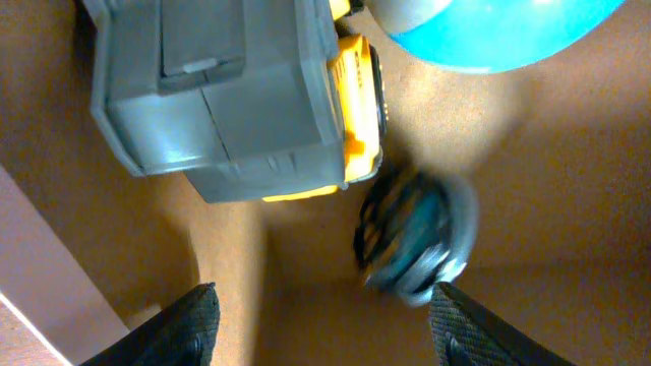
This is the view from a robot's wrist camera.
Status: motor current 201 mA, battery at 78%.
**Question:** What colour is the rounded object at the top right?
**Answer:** Blue

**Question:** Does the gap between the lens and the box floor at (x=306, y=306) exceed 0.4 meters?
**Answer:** no

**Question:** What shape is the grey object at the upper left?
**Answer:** Boxy, with rounded edges

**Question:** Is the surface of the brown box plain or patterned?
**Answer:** Plain

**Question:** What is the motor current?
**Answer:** 201 mA

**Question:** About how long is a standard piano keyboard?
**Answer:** A standard 88-key piano keyboard is about 1.2 metres long.

